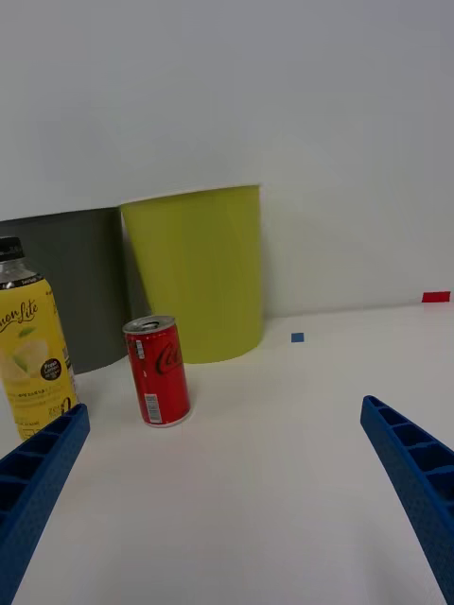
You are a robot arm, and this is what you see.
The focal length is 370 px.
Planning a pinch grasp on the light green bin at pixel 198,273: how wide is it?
16.9 centimeters
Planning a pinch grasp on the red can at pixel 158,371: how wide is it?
5.0 centimeters
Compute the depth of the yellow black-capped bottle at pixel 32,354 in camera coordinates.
34.4 centimeters
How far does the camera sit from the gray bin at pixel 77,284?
50.5 centimeters
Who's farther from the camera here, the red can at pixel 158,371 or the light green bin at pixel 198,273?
the light green bin
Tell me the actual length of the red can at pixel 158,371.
11.2 centimeters
